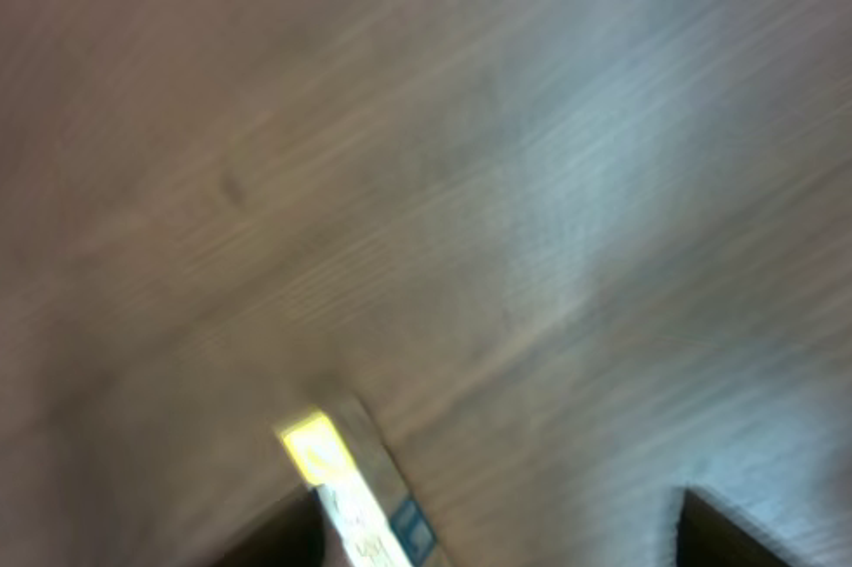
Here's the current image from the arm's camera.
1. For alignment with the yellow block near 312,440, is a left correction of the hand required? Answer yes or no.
yes
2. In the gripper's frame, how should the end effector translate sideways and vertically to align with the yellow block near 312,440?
left: 9.1 centimetres / down: 9.9 centimetres
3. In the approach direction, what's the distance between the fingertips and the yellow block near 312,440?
14.9 centimetres
